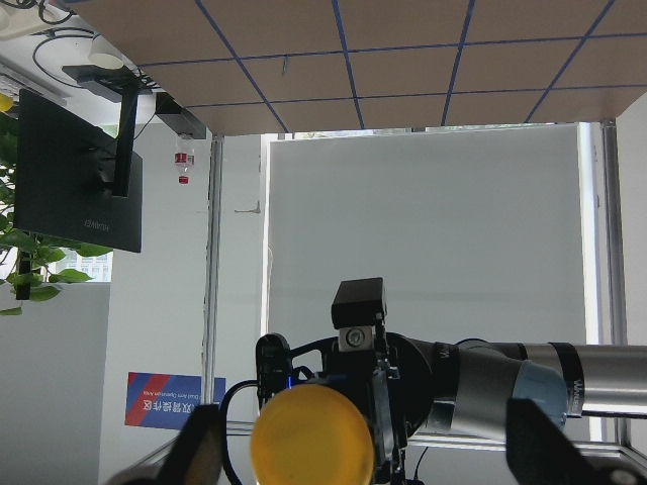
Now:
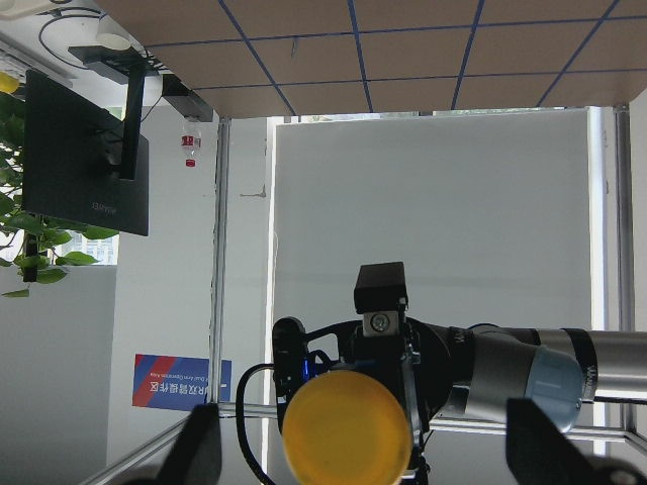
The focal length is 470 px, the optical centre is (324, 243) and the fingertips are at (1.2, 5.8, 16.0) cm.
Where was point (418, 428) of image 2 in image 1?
[391, 443]
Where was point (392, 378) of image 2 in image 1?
[361, 392]
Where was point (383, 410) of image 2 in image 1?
[346, 423]
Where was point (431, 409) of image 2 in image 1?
[411, 425]
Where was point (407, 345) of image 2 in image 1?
[382, 359]
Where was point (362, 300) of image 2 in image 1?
[338, 316]
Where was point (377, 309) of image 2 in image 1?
[353, 324]
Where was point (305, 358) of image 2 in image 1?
[289, 374]
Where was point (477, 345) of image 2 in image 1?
[462, 360]
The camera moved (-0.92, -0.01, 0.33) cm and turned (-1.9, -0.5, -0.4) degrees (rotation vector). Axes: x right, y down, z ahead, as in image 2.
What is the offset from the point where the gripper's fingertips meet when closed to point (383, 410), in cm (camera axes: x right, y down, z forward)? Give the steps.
Match in image 1: (346, 423)
Lens distortion: small
Corrected for the turn = (346, 423) rotated by (1.9, 0.5, 0.4) degrees = (349, 406)
Shift in x = 349 − 383 = -34 px
Pixels from centre = 349 − 324 = 25 px
Depth = (focal length × move right − pixels from centre × move ahead) / shift = (470 × (-0.92) − 25 × 0.33) / (-34) = (-432.4 − 8.25) / (-34) = -440.65 / (-34) = 13.0 cm
Right of the camera = (x − centre x) × depth / focal length = (383 − 324) × 13.0 / 470 = 1.6 cm
Down from the camera = (y − centre y) × depth / focal length = (410 − 243) × 13.0 / 470 = 4.6 cm
Offset = (right, down, depth) − fingertips = (1.6, 4.6, 13.0) − (1.2, 5.8, 16.0) = (0.4, -1.2, -3.0) cm
Between the fingers? maybe
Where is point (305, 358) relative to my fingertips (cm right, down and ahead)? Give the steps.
Match in image 1: (289, 374)
Lens distortion: small, but the point shifts too little to triangulate reliably
Depth ≈ 32.3 cm
Right of the camera = (x − centre x) × depth / focal length = (305 − 324) × 32.3 / 470 = -1.3 cm
Down from the camera = (y − centre y) × depth / focal length = (358 − 243) × 32.3 / 470 = 7.9 cm
Offset = (right, down, depth) − fingertips = (-1.3, 7.9, 32.3) − (1.2, 5.8, 16.0) = (-2.5, 2.1, 16.3) cm
Between the fingers? no
